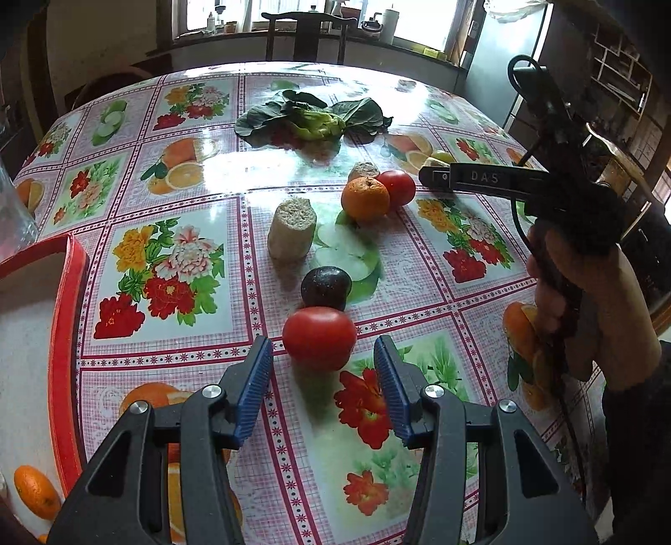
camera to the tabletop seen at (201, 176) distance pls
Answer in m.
It's about 0.198 m away.
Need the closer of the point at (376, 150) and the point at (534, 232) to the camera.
Pretty sure it's the point at (534, 232).
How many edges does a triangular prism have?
A triangular prism has nine edges.
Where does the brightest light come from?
The brightest light comes from the windows at the back of the room.
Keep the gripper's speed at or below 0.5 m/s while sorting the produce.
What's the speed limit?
0.5 m/s
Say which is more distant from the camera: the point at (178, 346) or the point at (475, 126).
That's the point at (475, 126).
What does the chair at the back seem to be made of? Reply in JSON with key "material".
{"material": "wood"}
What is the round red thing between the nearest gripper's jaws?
It looks like a tomato.
